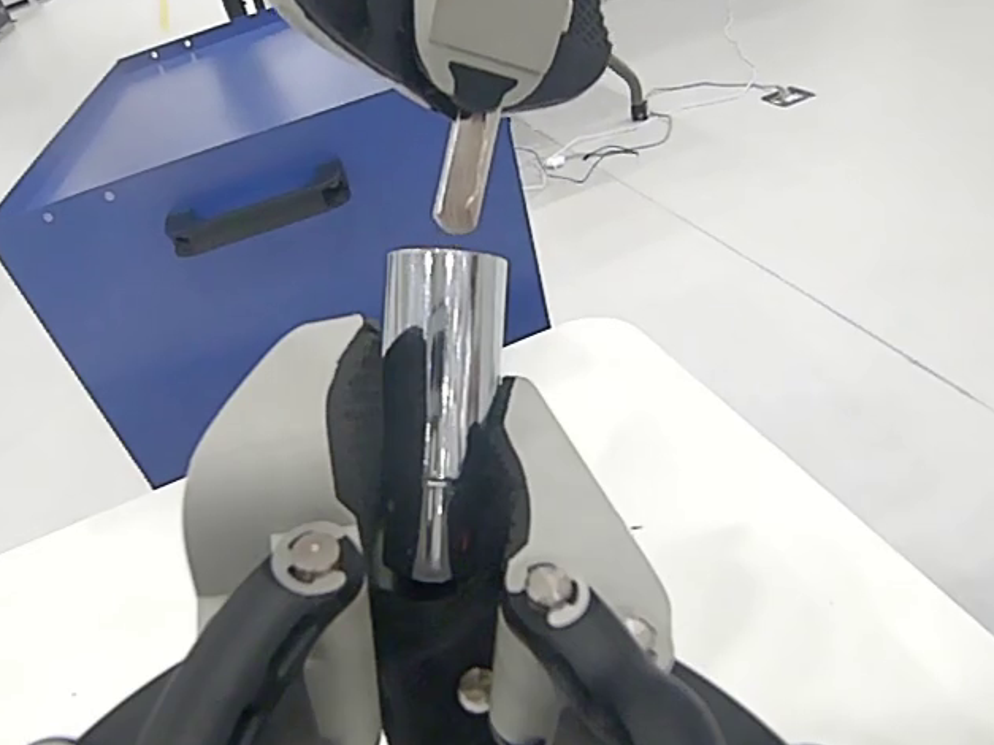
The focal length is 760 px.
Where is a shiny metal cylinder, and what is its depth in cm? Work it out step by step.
Position in the image: (449, 298)
Edges: (427, 581), (448, 247)
Span in the image = sqrt((448 - 427)^2 + (581 - 247)^2) = 335 px
Actual span: about 5.3 cm
Depth = focal length * actual span / span in the image = 760 * 5.3 / 335 = 12.0 cm
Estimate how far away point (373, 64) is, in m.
0.11
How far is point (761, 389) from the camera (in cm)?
145.0
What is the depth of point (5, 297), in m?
2.71
